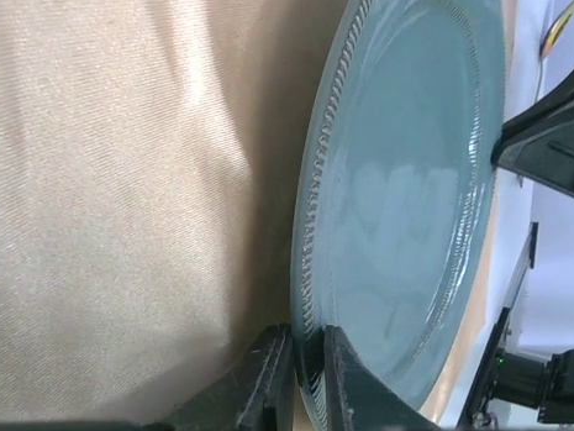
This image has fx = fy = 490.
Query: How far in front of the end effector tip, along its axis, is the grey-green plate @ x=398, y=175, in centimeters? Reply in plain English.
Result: The along-axis distance from the fingertips to the grey-green plate @ x=398, y=175 works out to 8.7 centimeters.
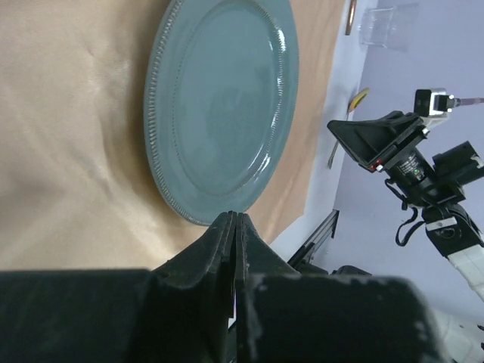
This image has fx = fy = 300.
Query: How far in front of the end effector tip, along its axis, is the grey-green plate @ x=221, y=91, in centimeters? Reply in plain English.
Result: The along-axis distance from the fingertips to the grey-green plate @ x=221, y=91 works out to 13.2 centimeters.
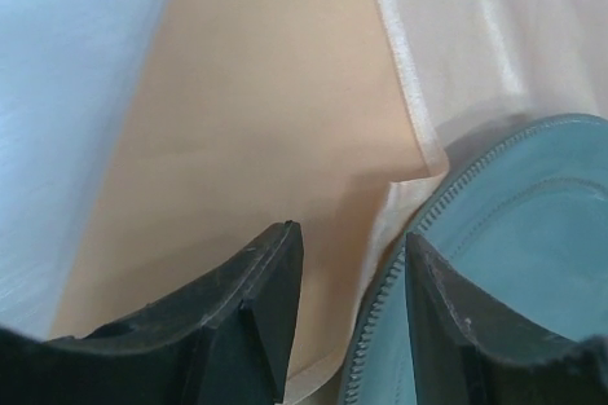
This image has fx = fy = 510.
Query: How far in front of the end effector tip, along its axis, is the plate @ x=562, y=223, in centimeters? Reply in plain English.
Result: The along-axis distance from the fingertips to the plate @ x=562, y=223 works out to 4.5 centimeters.
